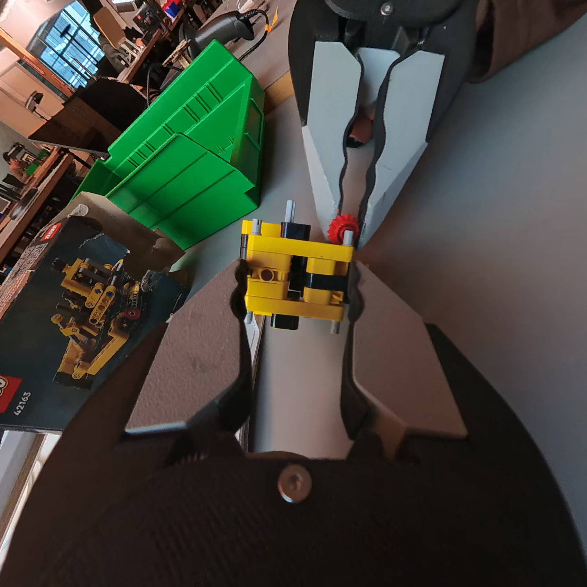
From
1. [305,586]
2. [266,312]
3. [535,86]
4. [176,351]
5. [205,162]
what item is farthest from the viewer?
[205,162]

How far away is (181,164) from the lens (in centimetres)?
24.3

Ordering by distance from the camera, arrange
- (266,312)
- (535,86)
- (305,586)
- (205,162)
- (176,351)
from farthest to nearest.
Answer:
1. (205,162)
2. (535,86)
3. (266,312)
4. (176,351)
5. (305,586)

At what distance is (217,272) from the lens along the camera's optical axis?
0.288 m

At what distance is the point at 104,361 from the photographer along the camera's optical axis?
0.222 metres

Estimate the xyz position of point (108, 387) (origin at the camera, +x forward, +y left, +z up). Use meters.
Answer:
(0.072, 0.047, -0.024)

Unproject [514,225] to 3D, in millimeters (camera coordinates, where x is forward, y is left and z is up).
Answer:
(143, -116, 36)

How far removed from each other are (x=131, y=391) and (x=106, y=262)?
20.0 cm

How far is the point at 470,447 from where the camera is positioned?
0.193 feet

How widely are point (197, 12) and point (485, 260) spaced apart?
6264mm

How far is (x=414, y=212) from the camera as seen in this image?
0.596 ft

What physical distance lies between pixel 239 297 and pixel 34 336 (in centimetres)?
17.1

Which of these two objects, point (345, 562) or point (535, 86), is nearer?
point (345, 562)

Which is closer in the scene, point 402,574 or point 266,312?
point 402,574

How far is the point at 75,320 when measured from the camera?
0.208 metres

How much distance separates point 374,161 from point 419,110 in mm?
31

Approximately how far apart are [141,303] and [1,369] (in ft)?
0.325

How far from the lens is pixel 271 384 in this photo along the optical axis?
187 mm

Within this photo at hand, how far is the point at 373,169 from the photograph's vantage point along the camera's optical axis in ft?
0.477

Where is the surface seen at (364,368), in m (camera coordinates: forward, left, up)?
(0.076, -0.020, -0.020)

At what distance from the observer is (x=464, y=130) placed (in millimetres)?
188

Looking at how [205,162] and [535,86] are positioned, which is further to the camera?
[205,162]

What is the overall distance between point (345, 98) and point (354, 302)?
0.108m
